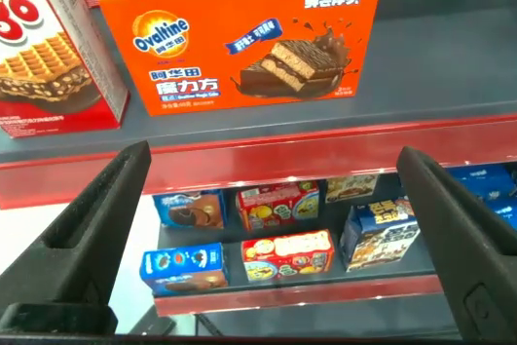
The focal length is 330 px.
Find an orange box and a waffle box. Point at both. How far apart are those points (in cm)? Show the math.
Orange box: pixel (223, 52), depth: about 22.5 cm
Waffle box: pixel (24, 56), depth: about 20.6 cm
Gap in the image plane: about 12.7 cm
Depth gap = 22.5 - 20.6 = 1.9 cm
Straight-line distance = sqrt(gap in the image plane^2 + depth gap^2) = sqrt(12.7^2 + 1.9^2) = 12.8 cm
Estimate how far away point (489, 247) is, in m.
0.08
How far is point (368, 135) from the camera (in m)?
0.25
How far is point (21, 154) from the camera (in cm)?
25.8
